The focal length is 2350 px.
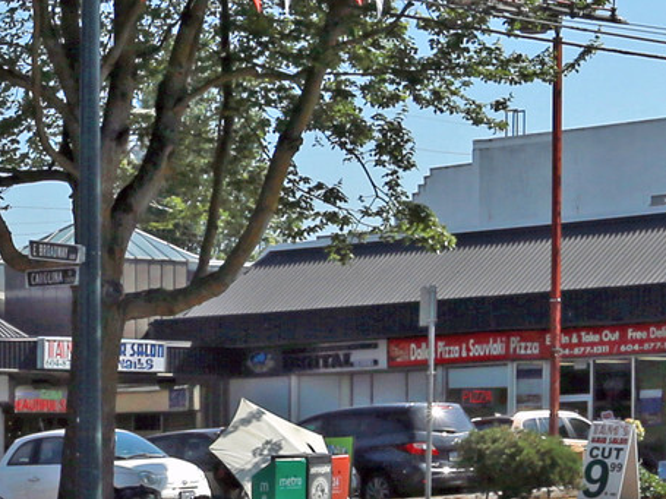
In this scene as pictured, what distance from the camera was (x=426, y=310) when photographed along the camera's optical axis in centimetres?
2981

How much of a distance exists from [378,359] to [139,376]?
5.24 m

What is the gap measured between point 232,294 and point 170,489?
25267 millimetres

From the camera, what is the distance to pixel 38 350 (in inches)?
1715

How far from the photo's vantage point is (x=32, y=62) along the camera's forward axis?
2386 centimetres

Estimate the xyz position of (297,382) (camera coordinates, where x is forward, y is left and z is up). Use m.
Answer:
(52.55, 0.79, -2.94)

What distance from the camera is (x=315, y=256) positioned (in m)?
55.1

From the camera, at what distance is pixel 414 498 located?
116 ft

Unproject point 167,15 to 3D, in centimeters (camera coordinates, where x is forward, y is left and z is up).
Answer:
(2519, 176, 251)

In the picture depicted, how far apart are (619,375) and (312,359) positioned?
23.9ft

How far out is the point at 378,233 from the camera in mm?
27686

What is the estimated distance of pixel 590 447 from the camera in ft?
96.2

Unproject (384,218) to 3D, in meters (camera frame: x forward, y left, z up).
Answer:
(26.95, -0.56, 0.35)

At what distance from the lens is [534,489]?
28628 millimetres

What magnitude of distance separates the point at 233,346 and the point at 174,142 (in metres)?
29.1

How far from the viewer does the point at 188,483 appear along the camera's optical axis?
30.6 m
